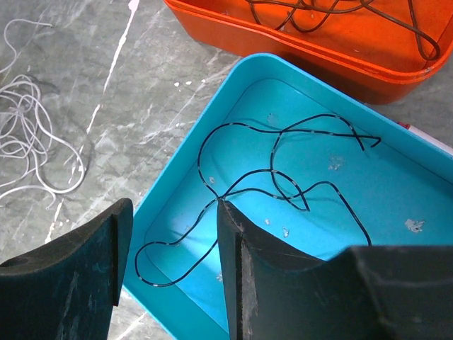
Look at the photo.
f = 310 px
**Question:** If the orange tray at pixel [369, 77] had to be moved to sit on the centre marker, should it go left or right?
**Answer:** left

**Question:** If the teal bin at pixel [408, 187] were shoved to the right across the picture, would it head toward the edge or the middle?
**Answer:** the edge

